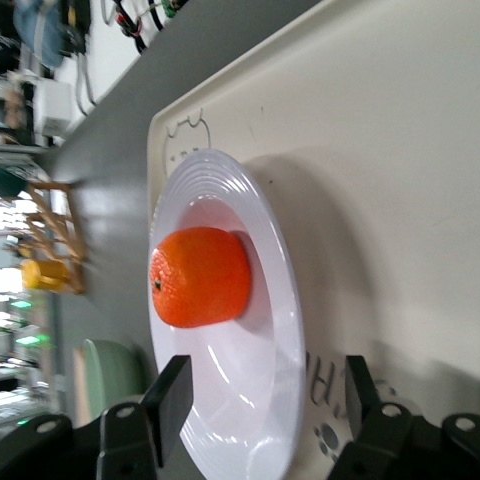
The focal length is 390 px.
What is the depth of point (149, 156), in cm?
41.9
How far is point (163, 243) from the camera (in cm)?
24.5
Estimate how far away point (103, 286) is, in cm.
69.0
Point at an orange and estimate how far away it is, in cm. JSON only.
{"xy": [200, 277], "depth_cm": 23.5}
